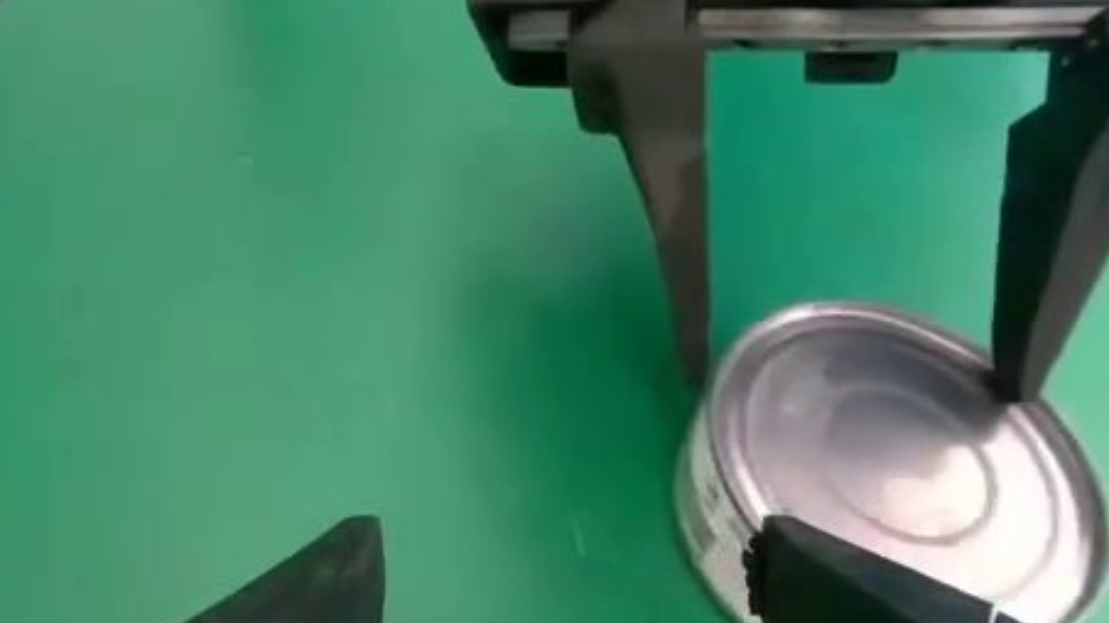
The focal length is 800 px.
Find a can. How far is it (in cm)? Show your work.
Position in the image: (904, 481)
Opposite edges: (691, 473), (1088, 463)
Size in pixels = √((1088 - 691)² + (473 - 463)²) = 397 px
Actual size ≈ 8.8 cm
Distance from the camera = focal length × actual size / size in pixels = 800 × 8.8 / 397 = 17.7 cm
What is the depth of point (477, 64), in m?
0.289
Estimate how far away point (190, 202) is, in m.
0.229
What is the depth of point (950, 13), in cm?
16.7
